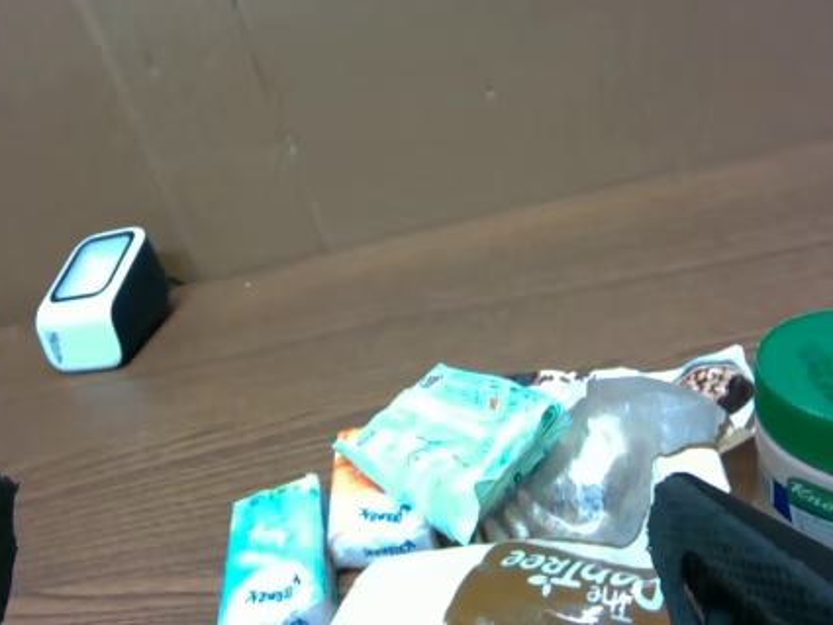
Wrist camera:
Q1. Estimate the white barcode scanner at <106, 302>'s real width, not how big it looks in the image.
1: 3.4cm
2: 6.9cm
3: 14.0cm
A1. 3: 14.0cm

